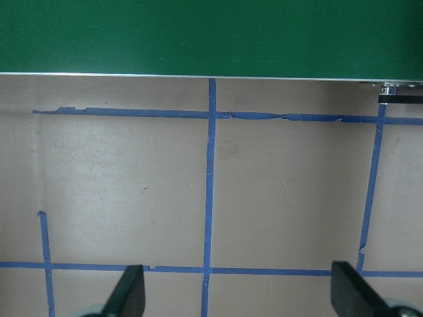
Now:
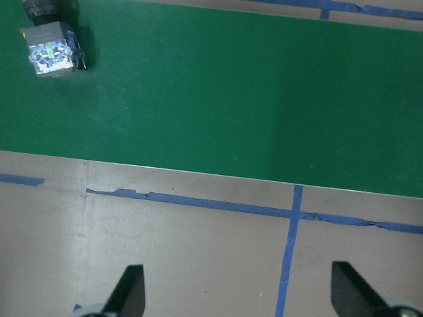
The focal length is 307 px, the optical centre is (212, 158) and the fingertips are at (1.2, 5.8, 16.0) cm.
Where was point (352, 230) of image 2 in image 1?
[261, 123]
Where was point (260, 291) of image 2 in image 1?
[191, 183]
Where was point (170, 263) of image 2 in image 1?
[112, 167]
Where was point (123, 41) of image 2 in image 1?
out of view
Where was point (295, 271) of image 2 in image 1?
[218, 163]
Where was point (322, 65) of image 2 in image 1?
out of view
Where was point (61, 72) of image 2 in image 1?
out of view
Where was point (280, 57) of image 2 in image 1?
out of view
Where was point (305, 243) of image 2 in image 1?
[223, 138]
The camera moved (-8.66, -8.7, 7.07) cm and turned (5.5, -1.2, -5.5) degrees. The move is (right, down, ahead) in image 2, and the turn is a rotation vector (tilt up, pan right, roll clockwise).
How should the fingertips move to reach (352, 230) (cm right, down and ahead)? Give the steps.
Match in image 1: (261, 123)
Lens distortion: small
With the camera's turn undone = (261, 123) rotated by (-5.5, 1.2, 5.5) degrees = (269, 158)
Shift in x = 269 − 352 = -83 px
Pixels from centre = 269 − 212 = 57 px
Depth = (focal length × move right − pixels from centre × move ahead) ÷ shift = (307 × (-8.66) − 57 × 7.07) ÷ (-83) = (-2658.62 − 402.99) ÷ (-83) = -3061.61 ÷ (-83) = 36.9 cm
Right of the camera = (x − centre x) × depth ÷ focal length = (352 − 212) × 36.9 ÷ 307 = 16.8 cm
Down from the camera = (y − centre y) × depth ÷ focal length = (230 − 158) × 36.9 ÷ 307 = 8.7 cm
From the fingertips = (right, down, depth) − fingertips = (16.8, 8.7, 36.9) − (1.2, 5.8, 16.0) = (15.6, 2.9, 20.9) cm
If I closed now, would that point be between the fingertips? no
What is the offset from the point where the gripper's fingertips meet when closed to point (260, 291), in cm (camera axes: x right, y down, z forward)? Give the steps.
Match in image 1: (191, 183)
Lens distortion: small
With the camera's turn undone = (191, 183) rotated by (-5.5, 1.2, 5.5) degrees = (193, 211)
Shift in y = 211 − 291 = -80 px
Pixels from centre = 211 − 158 = 53 px
Depth = (focal length × move down − pixels from centre × move ahead) ÷ shift = (307 × (-8.7) − 53 × 7.07) ÷ (-80) = (-2670.9 − 374.71) ÷ (-80) = -3045.61 ÷ (-80) = 38.1 cm
Right of the camera = (x − centre x) × depth ÷ focal length = (260 − 212) × 38.1 ÷ 307 = 6.0 cm
Down from the camera = (y − centre y) × depth ÷ focal length = (291 − 158) × 38.1 ÷ 307 = 16.5 cm
From the fingertips = (right, down, depth) − fingertips = (6.0, 16.5, 38.1) − (1.2, 5.8, 16.0) = (4.8, 10.7, 22.1) cm
If I closed now, would that point be between the fingertips? no
